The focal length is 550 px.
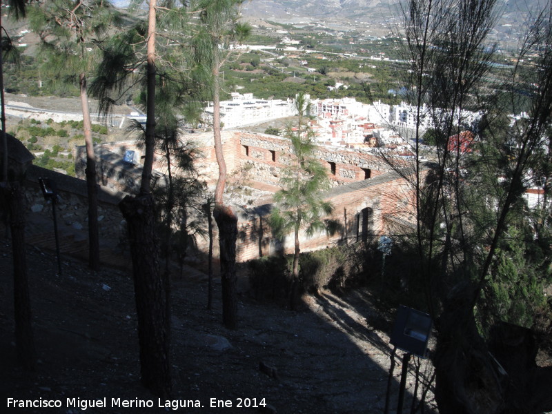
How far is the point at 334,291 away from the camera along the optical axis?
11.8 meters

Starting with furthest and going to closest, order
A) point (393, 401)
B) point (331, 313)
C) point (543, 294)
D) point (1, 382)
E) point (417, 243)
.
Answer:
point (331, 313) > point (543, 294) > point (393, 401) > point (417, 243) > point (1, 382)

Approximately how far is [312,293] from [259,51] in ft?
235

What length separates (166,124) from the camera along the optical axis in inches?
326

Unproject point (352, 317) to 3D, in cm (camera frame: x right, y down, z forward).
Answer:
(148, 213, 1059)

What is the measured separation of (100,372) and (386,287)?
406 cm

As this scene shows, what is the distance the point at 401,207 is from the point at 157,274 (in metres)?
2.56

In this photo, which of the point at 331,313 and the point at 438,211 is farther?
the point at 331,313

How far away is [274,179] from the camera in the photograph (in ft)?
64.4

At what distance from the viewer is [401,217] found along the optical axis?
19.8 ft

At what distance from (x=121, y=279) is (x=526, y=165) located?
709 centimetres

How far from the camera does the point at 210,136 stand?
19.8m

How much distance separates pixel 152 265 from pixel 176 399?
4.61 feet

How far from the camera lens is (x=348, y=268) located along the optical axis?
11.7 m

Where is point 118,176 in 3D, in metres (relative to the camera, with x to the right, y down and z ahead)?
(-4.01, -0.78, 13.99)

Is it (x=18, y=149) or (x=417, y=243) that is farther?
(x=18, y=149)

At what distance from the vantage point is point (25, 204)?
11672 mm

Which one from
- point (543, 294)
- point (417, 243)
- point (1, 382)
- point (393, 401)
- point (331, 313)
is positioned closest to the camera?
point (1, 382)

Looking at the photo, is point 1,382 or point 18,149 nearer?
point 1,382

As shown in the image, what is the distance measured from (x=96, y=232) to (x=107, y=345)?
3.51 metres

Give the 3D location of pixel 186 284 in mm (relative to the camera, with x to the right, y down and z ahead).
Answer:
(-1707, 1483, 10516)

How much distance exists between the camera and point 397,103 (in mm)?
4891

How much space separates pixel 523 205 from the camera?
544 cm
